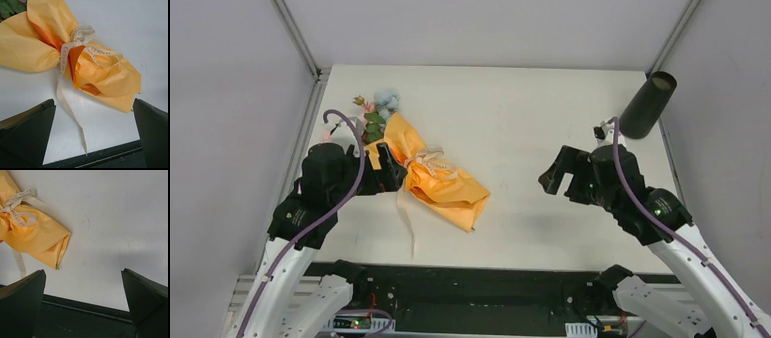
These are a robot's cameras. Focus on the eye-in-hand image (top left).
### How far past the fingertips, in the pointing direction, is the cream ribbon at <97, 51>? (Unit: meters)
0.197 meters

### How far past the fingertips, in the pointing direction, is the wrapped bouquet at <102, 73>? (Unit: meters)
0.169 meters

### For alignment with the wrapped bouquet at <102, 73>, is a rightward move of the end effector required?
yep

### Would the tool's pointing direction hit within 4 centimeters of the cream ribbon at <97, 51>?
nope

